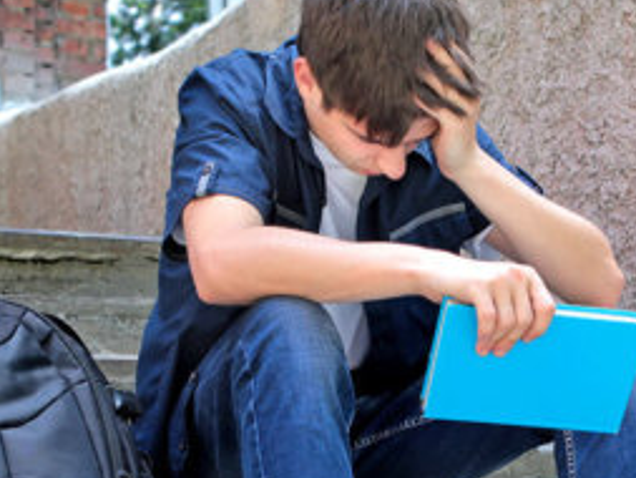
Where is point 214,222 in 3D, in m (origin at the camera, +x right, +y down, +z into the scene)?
(-0.13, -0.02, 1.78)

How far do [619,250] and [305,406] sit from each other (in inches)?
45.2

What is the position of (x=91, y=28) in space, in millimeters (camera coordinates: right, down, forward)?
(-935, -865, 5903)

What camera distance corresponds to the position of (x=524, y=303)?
5.31 ft

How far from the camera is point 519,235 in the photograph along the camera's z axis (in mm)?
1916

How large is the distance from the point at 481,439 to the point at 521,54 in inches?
44.6

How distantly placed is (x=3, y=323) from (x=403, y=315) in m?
0.57

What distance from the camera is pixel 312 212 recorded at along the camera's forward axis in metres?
1.97

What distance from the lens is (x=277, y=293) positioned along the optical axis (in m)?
1.75

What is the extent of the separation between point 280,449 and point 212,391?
216mm

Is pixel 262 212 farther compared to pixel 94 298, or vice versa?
pixel 94 298

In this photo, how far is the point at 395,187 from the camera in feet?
6.60

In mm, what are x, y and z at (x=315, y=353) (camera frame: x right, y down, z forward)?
(-3, 139, 1681)

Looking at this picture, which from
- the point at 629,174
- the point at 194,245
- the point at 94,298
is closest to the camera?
the point at 194,245

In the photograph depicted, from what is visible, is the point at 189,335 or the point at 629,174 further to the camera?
the point at 629,174

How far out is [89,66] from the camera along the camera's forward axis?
232 inches

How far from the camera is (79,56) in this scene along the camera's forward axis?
5.87 metres

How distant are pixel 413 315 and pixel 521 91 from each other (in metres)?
0.95

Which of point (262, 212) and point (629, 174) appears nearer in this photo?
point (262, 212)

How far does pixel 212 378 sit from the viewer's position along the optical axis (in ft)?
5.98

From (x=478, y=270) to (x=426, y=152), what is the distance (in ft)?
1.28

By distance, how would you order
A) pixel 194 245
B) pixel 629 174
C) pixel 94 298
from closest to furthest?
1. pixel 194 245
2. pixel 629 174
3. pixel 94 298

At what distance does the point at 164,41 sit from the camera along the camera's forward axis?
21.7 ft
